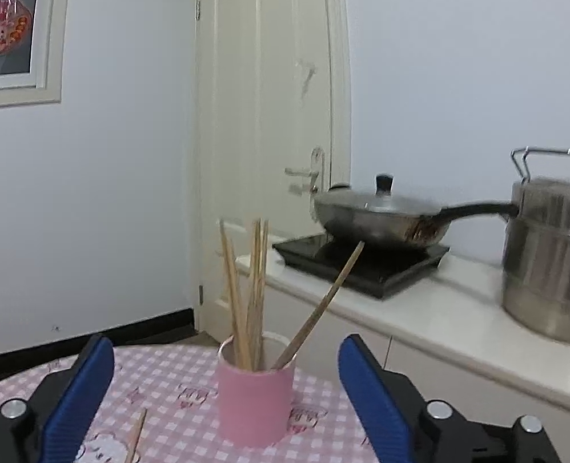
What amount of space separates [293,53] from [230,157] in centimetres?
56.4

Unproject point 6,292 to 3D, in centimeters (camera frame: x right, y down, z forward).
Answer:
(-125.8, 27.2, 122.9)

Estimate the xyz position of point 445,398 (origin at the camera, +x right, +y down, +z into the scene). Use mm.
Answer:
(244, 234, 435)

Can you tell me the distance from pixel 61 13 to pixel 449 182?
68.05 inches

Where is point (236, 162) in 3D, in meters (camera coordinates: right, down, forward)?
(-0.209, -0.302, 1.524)

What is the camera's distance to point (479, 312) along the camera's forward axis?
54.3cm

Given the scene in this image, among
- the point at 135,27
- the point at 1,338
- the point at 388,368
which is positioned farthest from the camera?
the point at 135,27

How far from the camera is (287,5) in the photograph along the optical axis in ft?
3.812

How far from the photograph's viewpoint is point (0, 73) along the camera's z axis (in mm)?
1109

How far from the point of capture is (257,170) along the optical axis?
142.6 centimetres

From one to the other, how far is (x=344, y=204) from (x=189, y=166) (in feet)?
4.140

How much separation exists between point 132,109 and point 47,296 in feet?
3.293

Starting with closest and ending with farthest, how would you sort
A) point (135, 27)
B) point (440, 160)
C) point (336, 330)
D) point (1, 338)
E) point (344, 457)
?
point (344, 457) < point (336, 330) < point (440, 160) < point (1, 338) < point (135, 27)

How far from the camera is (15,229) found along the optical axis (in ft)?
4.033

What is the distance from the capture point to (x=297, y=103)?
1.221 metres

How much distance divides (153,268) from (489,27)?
1789mm

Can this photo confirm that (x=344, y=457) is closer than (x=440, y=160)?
Yes

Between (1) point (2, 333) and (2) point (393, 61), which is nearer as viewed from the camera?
(2) point (393, 61)

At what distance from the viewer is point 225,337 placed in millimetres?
1764

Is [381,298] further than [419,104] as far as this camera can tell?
No

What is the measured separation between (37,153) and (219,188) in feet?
2.847

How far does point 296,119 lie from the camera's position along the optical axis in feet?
4.053

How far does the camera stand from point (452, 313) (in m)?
0.542
